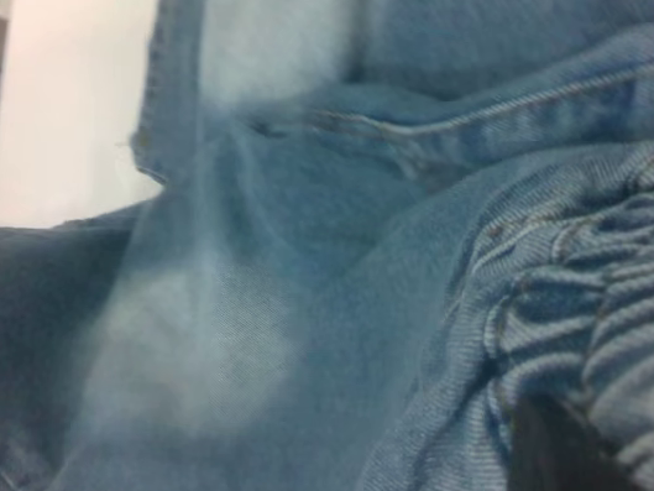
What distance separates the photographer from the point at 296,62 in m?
0.375

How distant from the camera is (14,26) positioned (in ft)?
2.791

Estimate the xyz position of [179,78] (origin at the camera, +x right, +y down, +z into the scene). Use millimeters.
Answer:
(-98, -111, 498)

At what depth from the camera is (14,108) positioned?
2.701ft

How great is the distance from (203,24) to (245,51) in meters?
0.059

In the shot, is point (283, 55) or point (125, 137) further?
point (125, 137)

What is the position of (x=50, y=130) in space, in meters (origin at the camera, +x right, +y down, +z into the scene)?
(-0.269, -0.112, 0.726)

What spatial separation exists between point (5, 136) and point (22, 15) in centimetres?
13.5

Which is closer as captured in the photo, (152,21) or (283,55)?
(283,55)

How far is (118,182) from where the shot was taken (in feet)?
1.901

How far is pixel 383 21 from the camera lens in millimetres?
337

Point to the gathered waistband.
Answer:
(621, 302)

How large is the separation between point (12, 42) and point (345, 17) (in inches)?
24.76

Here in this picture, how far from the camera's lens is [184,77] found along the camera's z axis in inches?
19.35

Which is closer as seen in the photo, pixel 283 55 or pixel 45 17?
pixel 283 55

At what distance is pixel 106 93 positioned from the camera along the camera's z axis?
61.9cm

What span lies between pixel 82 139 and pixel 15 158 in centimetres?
19.9

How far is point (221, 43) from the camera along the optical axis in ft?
1.412
